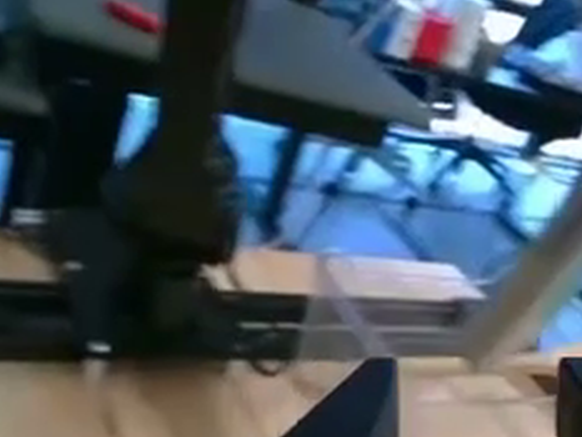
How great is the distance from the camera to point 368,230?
3.164 meters

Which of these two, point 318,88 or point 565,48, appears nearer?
point 318,88

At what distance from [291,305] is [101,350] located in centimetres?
19.7

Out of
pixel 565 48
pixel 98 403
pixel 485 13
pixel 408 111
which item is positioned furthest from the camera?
pixel 565 48

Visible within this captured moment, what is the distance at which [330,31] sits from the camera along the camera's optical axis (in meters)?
1.210

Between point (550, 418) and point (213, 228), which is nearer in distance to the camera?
point (213, 228)

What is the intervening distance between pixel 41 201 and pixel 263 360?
1.169ft

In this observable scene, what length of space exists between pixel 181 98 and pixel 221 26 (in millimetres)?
63

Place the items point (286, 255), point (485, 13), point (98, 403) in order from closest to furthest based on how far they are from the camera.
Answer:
point (98, 403) → point (286, 255) → point (485, 13)

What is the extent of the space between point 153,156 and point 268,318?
0.210 metres

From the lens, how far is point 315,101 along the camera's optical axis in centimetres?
90.3

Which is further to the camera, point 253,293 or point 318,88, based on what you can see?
point 318,88

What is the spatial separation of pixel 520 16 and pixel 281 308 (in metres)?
2.831

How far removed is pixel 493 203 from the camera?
153.13 inches

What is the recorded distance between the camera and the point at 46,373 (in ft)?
1.890

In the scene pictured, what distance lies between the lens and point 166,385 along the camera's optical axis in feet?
1.970

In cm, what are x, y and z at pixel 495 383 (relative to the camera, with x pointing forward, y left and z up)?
(73.5, -19.2, -15.4)

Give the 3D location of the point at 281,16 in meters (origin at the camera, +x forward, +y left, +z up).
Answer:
(1.183, 0.009, 0.288)

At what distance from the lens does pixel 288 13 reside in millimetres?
1219

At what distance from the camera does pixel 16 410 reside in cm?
53.7

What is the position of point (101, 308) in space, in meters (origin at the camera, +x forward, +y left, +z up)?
(0.621, 0.136, -0.067)

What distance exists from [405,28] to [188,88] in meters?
1.945

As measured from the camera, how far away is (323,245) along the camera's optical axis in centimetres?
293.0
